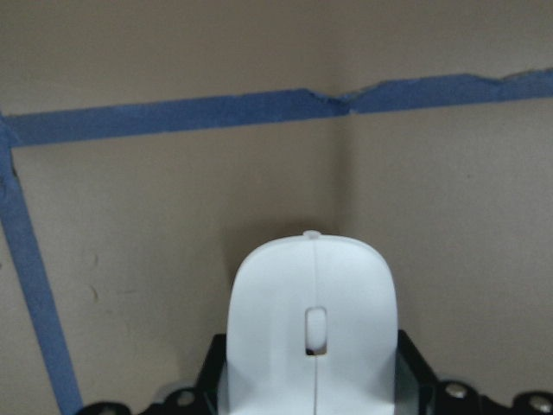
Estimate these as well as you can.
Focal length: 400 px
Between the spot at pixel (x=137, y=159) and the spot at pixel (x=504, y=275), the one lying at greater depth is the spot at pixel (x=504, y=275).
Between the spot at pixel (x=525, y=383) and the spot at pixel (x=15, y=300), the one lying at greater depth is the spot at pixel (x=525, y=383).
Between the spot at pixel (x=375, y=248) and the spot at pixel (x=205, y=51), the one lying at greater depth is the spot at pixel (x=375, y=248).
In camera coordinates, the spot at pixel (x=247, y=239) has a depth of 14.7 cm.
